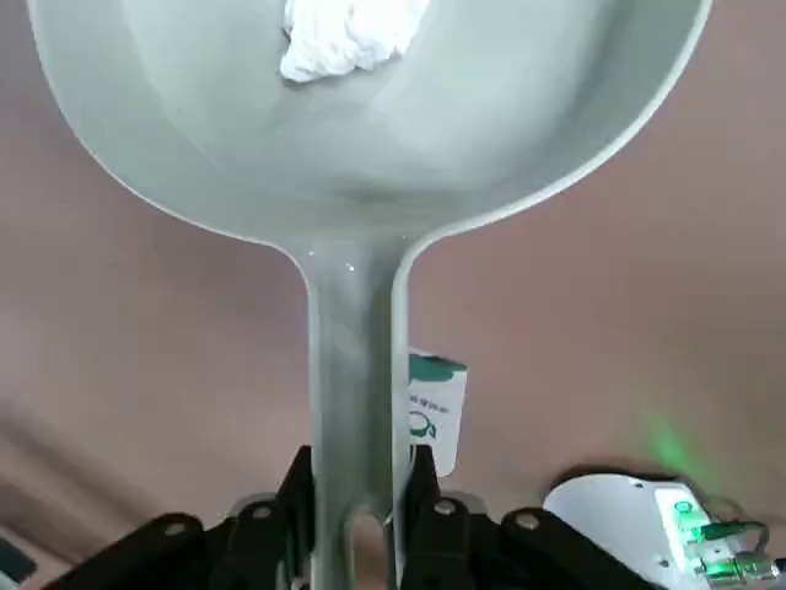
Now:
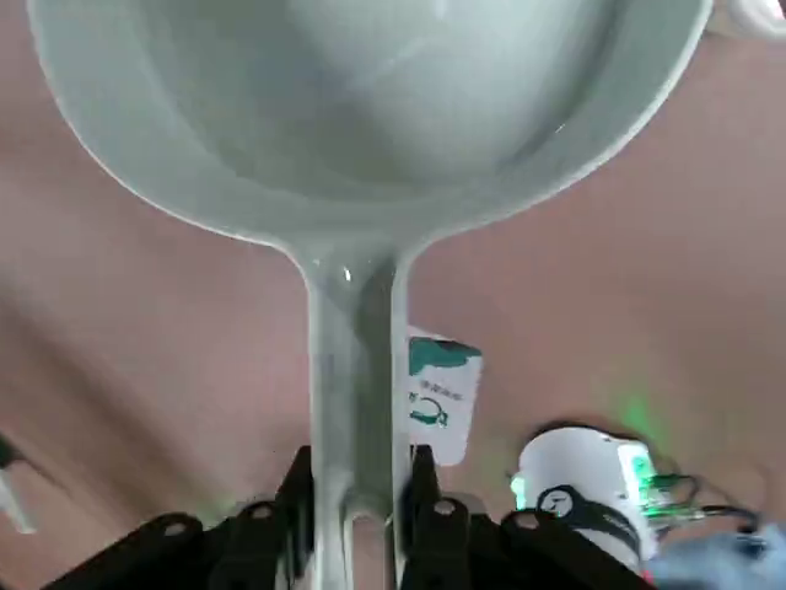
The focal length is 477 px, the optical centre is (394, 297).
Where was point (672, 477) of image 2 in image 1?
[733, 524]
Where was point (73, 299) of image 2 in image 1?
[59, 401]
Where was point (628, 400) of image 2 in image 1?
[652, 436]
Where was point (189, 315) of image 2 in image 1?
[165, 402]
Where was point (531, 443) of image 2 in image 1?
[550, 495]
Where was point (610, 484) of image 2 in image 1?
[649, 546]
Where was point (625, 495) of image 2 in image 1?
[668, 560]
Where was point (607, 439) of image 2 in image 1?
[638, 484]
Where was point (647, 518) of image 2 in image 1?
[709, 579]
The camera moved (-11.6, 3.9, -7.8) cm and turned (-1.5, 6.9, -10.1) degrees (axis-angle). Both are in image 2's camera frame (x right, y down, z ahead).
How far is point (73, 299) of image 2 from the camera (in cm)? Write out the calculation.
Match in image 1: (59, 401)
Lens distortion: small
With the camera's turn undone = (59, 401) rotated by (1.5, -6.9, 10.1) degrees = (-47, 326)
Parallax in x = -47 - 73 = -120 px
Pixels from centre = -47 - 394 = -441 px
Depth = (focal length * move right - pixels from centre * move ahead) / parallax = (477 * (-11.6) - (-441) * (-7.8)) / (-120) = (-5533.2 - 3439.8) / (-120) = -8973 / (-120) = 74.8 cm
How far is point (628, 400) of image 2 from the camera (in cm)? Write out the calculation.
Match in image 1: (652, 436)
Lens distortion: small
With the camera's turn undone = (652, 436) rotated by (1.5, -6.9, 10.1) degrees = (556, 451)
Parallax in x = 556 - 628 = -72 px
Pixels from centre = 556 - 394 = 162 px
Depth = (focal length * move right - pixels from centre * move ahead) / parallax = (477 * (-11.6) - 162 * (-7.8)) / (-72) = (-5533.2 - (-1263.6)) / (-72) = -4269.6 / (-72) = 59.3 cm
